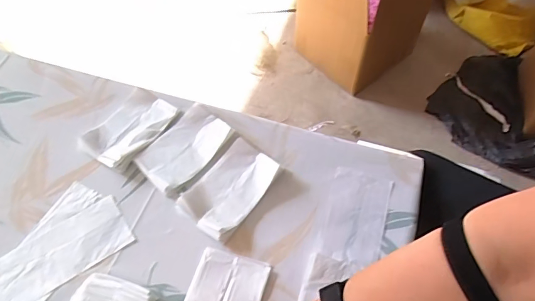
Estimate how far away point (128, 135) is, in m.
0.562
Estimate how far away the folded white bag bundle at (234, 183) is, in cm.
52.4
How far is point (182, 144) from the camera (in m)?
0.547
